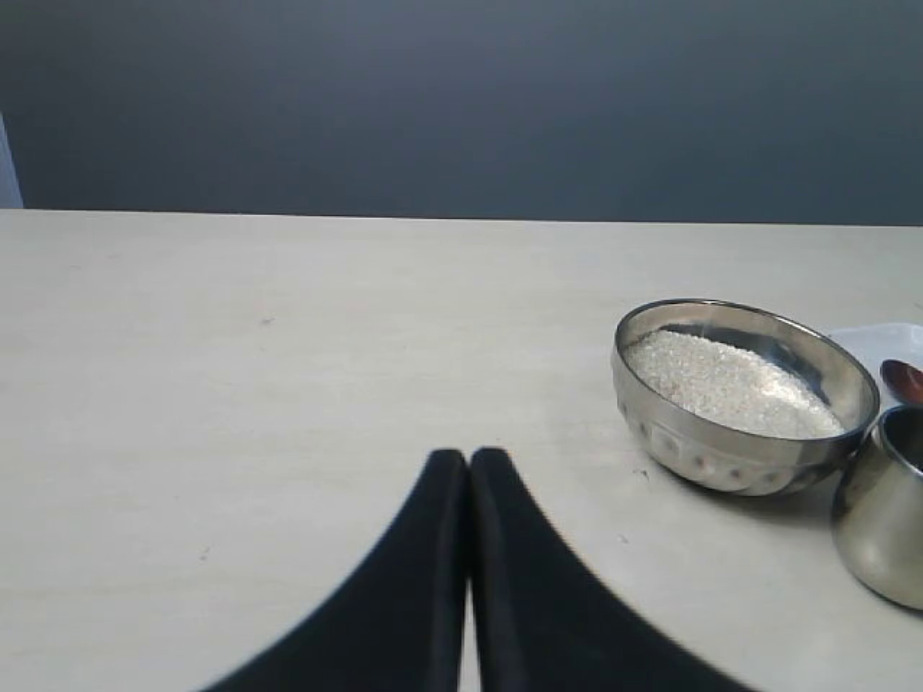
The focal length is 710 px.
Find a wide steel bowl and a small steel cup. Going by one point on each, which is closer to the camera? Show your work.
Wide steel bowl: at (743, 394), depth ≈ 44.6 cm
Small steel cup: at (886, 503), depth ≈ 33.9 cm
Comparison: 33.9 < 44.6
Closer: small steel cup
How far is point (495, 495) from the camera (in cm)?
10.1
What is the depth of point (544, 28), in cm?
84.6
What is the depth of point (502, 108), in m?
0.898
